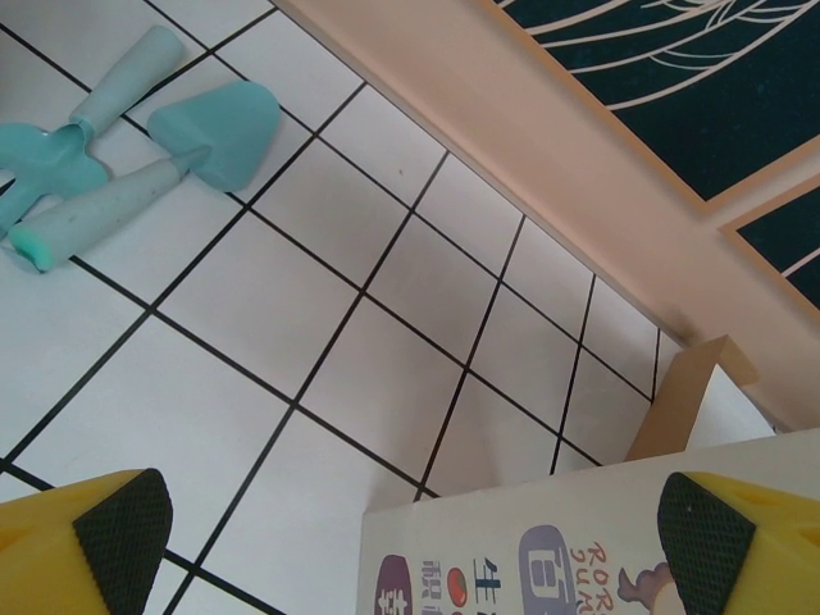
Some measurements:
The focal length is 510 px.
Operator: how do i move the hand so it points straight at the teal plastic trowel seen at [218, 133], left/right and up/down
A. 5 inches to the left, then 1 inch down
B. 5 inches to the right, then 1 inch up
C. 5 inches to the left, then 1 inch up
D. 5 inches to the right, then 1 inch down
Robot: C.
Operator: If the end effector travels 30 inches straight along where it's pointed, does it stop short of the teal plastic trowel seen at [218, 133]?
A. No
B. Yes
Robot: A.
